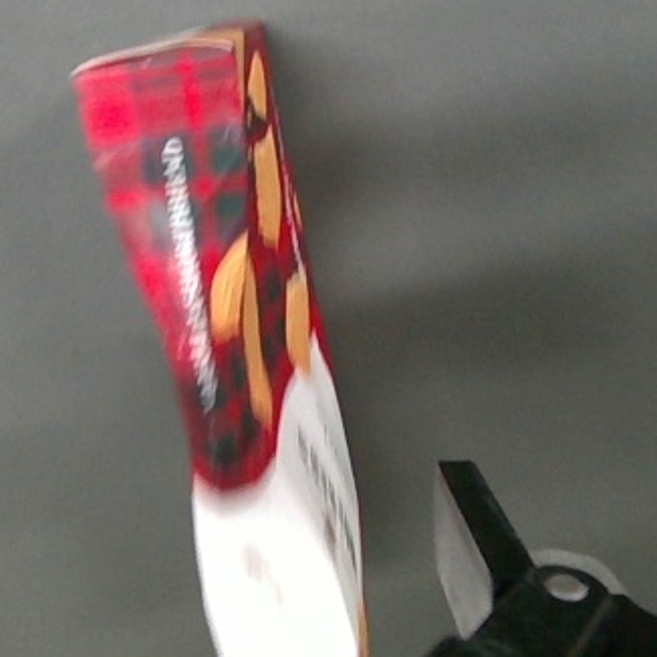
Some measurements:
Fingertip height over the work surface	0.151 metres
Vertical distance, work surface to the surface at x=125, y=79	0.111 metres
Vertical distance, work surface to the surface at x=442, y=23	0.000 metres
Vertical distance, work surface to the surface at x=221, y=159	0.105 metres
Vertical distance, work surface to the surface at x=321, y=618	0.103 metres
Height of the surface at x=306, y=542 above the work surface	0.101 metres
